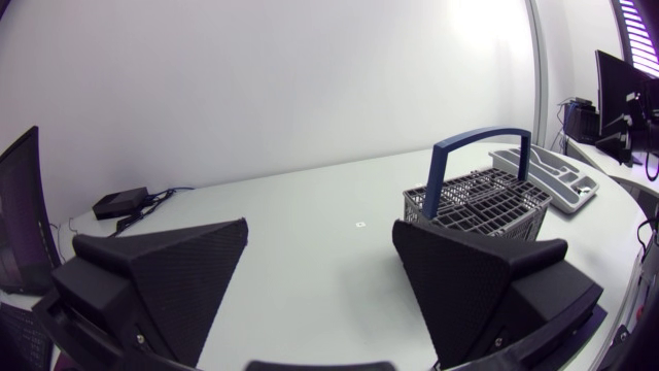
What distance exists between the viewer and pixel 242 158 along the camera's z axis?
76.8cm

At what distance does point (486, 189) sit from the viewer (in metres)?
0.290

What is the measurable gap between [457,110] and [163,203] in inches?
47.33

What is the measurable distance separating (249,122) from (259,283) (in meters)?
0.537

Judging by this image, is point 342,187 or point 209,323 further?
point 342,187

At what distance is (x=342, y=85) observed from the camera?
74.5cm

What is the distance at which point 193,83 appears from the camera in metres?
0.653

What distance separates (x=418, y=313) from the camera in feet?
0.808

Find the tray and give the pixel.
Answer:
(545,176)

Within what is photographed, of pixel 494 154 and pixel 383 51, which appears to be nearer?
pixel 494 154

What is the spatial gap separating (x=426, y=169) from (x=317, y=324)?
57.8 centimetres

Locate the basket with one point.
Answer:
(479,202)

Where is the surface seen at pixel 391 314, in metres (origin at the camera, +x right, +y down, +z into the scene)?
(0.095, 0.194, 0.255)

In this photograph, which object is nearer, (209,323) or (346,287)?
(209,323)

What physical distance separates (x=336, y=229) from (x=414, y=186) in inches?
10.47

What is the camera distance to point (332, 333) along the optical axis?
0.243 metres

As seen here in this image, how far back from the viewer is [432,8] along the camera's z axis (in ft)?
2.264

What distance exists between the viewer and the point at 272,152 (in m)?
0.780

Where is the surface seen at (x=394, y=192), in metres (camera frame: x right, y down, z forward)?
(0.193, 0.062, 0.576)
